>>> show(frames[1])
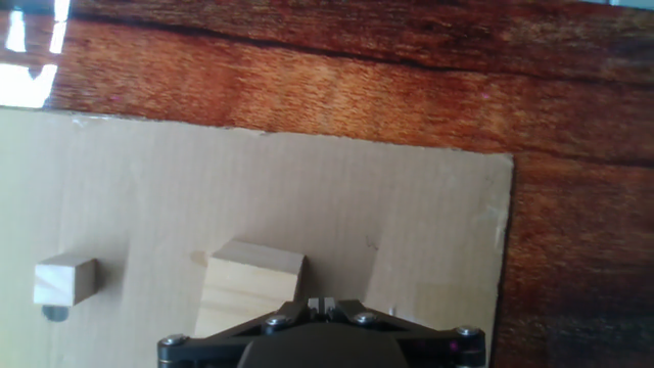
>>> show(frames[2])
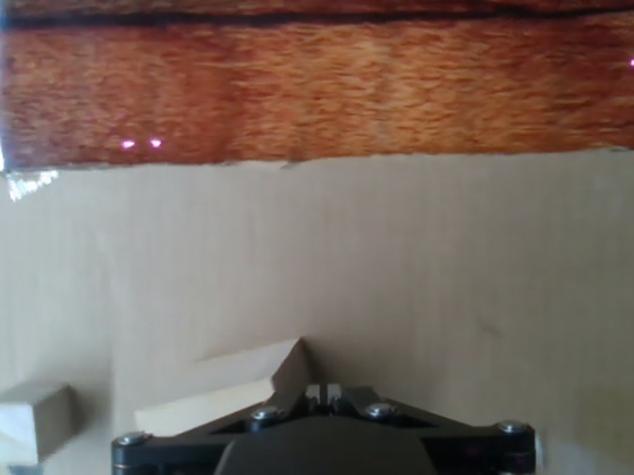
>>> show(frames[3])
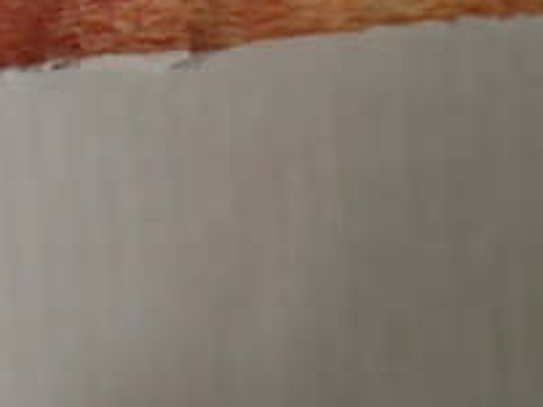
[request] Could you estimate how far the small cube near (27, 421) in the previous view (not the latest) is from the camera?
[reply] Close to 28.9 centimeters.
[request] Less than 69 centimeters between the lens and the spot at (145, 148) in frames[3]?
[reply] Yes.
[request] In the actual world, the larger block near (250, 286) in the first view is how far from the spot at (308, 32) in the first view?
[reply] About 19.5 centimeters, straight-line.
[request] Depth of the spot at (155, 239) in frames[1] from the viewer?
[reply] Estimated at 36.1 centimeters.
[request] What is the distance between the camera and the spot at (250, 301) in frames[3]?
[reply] Depth: 27.6 centimeters.
